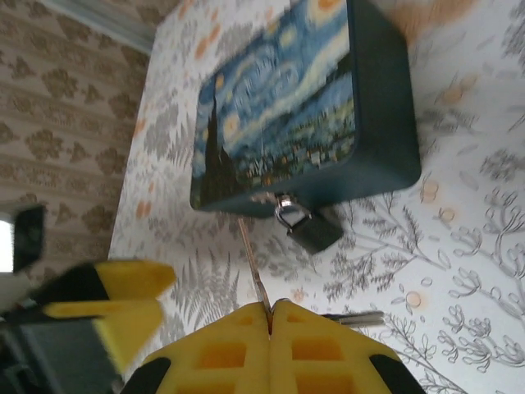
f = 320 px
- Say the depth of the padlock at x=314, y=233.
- It's about 23.8 centimeters away.
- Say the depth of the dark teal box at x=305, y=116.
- It's about 18.9 centimeters away.
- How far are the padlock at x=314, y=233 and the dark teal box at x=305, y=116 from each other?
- Best guess: 9.0 centimeters.
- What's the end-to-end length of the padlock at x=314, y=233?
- Roughly 5.0 centimeters.
